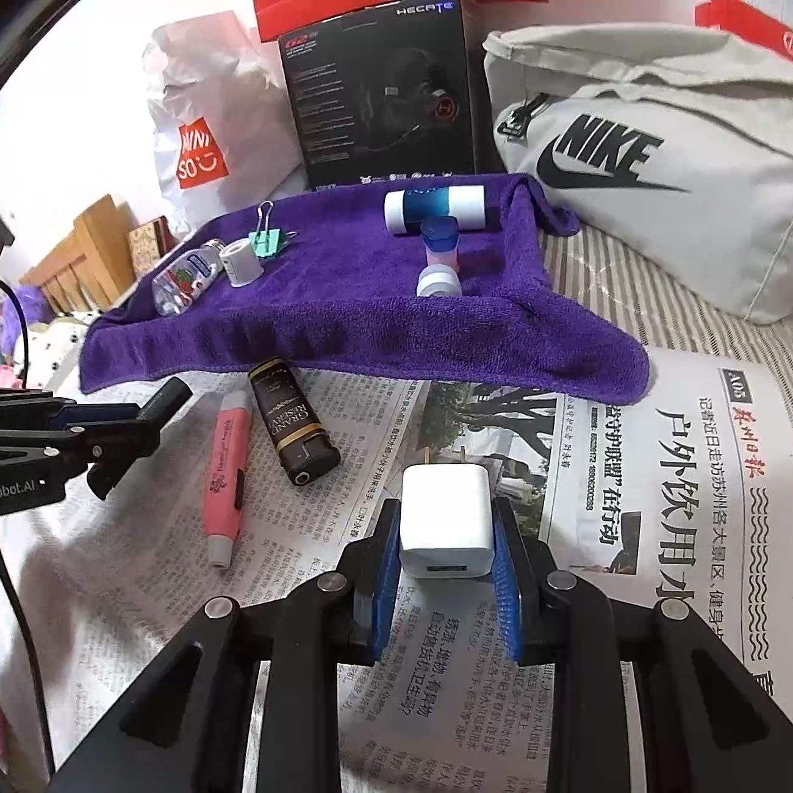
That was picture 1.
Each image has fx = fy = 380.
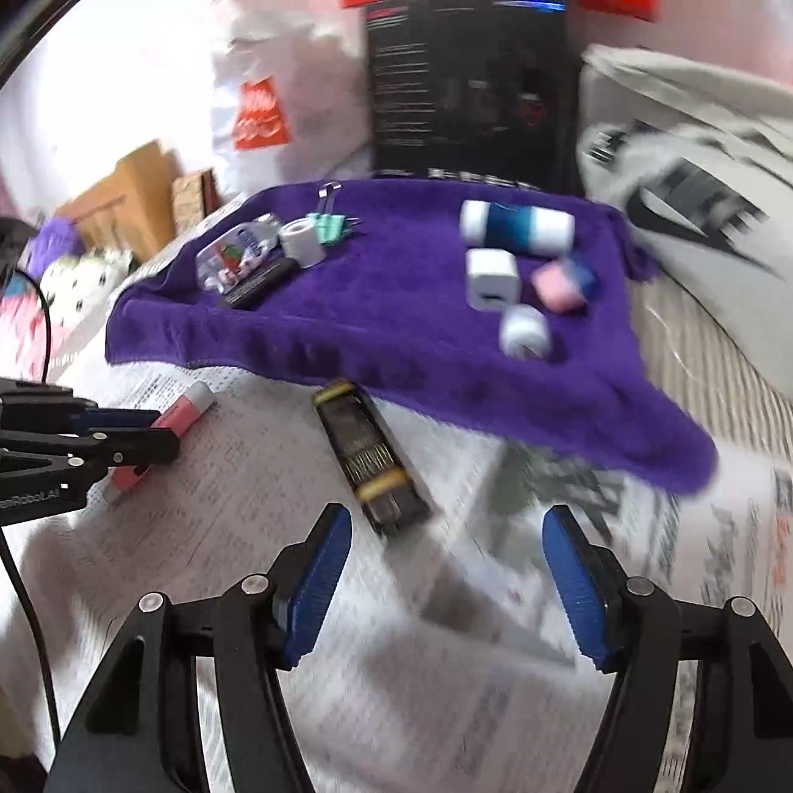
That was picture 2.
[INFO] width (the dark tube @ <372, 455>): 2 cm
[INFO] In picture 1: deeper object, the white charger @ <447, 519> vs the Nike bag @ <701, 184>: The Nike bag
